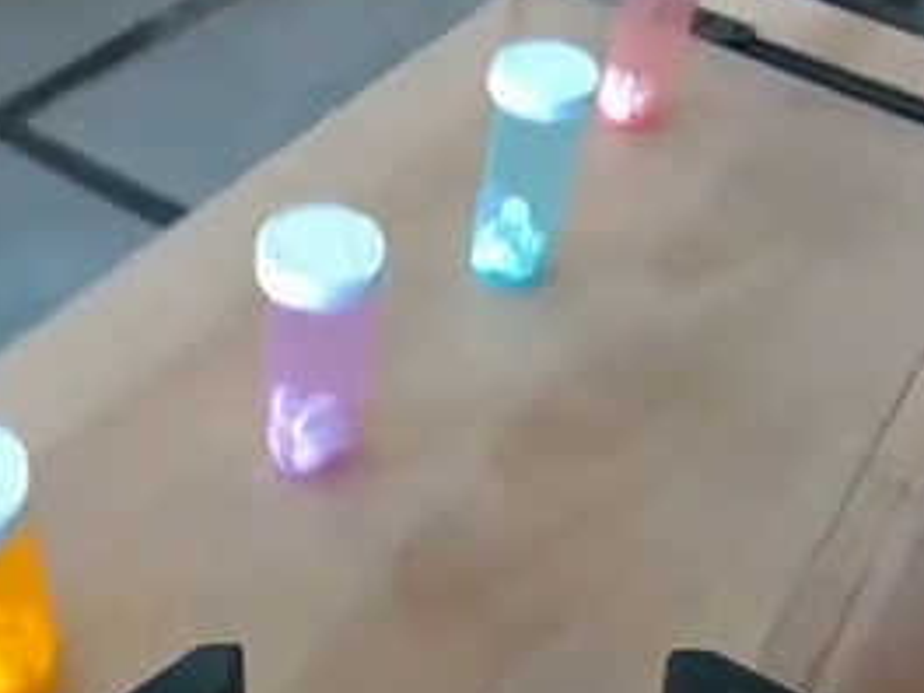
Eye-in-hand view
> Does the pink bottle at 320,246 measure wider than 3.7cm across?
No
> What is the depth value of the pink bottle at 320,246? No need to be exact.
~23cm
